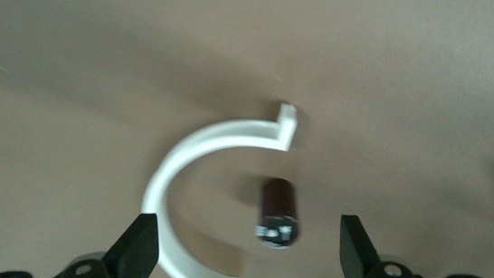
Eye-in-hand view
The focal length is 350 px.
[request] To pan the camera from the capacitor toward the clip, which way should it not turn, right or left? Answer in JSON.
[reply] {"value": "right"}
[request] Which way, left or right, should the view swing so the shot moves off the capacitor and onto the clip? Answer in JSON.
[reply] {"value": "left"}
